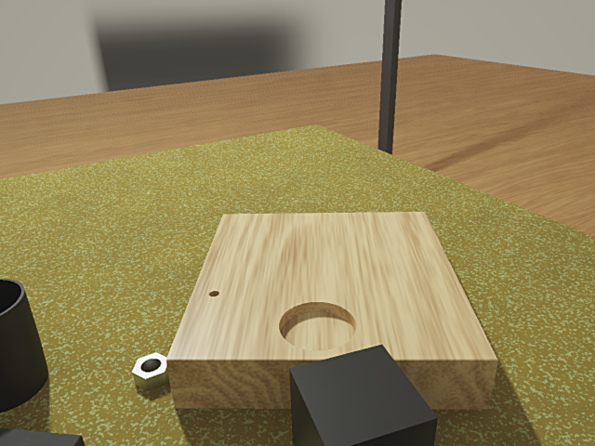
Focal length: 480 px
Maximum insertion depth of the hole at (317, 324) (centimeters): 0.8 cm
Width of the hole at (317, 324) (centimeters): 4.5 cm
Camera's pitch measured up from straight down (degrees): 64°
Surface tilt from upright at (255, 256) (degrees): 90°
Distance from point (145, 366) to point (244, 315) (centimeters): 7.0 cm
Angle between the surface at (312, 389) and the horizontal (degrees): 0°
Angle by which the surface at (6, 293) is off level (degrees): 90°
